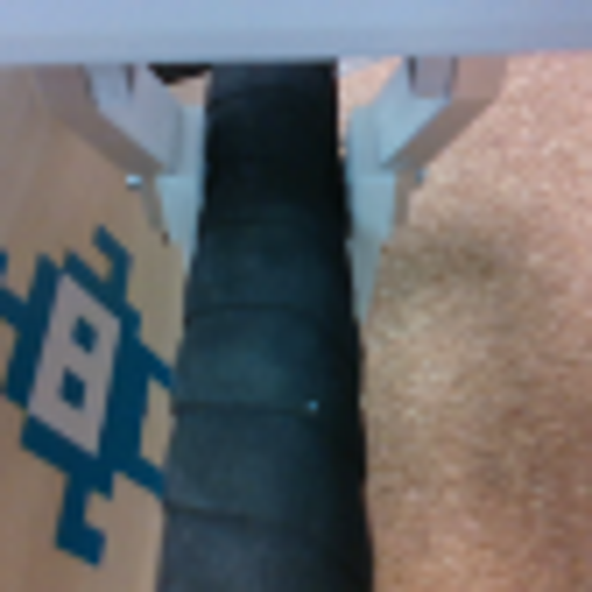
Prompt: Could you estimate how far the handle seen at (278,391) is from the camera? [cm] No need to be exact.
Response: 13

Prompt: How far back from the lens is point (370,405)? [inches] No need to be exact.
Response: 11

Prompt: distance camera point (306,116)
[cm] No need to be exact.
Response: 17

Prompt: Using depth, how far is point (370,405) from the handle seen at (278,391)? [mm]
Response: 163

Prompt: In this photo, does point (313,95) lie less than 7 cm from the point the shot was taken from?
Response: No

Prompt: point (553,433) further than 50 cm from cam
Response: No

